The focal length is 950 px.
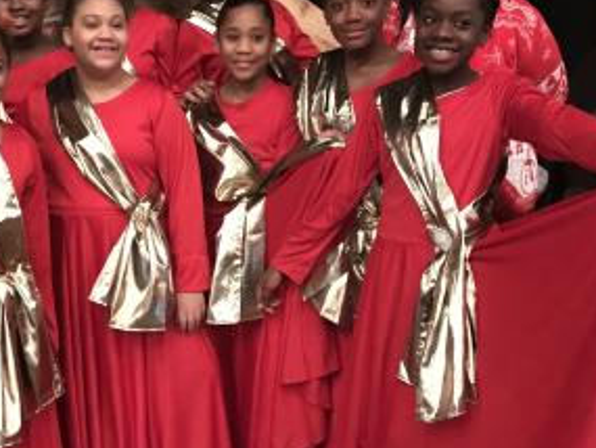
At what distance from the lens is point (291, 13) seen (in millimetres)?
2778

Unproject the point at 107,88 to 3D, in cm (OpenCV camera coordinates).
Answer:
(-44, -31, 217)

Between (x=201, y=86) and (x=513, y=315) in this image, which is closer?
(x=513, y=315)

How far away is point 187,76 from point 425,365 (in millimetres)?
1180

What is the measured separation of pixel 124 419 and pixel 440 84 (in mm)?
1093

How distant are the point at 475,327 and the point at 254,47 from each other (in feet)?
2.68

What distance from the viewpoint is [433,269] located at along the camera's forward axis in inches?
77.5

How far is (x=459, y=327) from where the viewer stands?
194 cm

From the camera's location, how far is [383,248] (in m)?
2.06

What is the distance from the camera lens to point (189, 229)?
2.20 m

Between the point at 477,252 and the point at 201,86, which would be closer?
the point at 477,252

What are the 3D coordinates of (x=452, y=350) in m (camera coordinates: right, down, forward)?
(0.30, 0.25, 1.93)

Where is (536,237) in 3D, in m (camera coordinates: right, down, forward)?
(0.46, 0.03, 1.91)

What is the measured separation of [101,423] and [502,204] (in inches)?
44.0

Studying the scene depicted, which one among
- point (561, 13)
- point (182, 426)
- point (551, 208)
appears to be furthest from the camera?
point (561, 13)

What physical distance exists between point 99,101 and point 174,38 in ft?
2.07

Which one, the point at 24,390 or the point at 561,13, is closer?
the point at 24,390

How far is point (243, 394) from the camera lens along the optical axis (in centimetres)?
244

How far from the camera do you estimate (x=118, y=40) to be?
2.10 metres

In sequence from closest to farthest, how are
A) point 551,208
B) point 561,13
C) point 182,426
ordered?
point 551,208, point 182,426, point 561,13

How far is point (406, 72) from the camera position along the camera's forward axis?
2156 mm

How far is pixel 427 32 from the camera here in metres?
1.91

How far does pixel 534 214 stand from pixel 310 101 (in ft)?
1.96
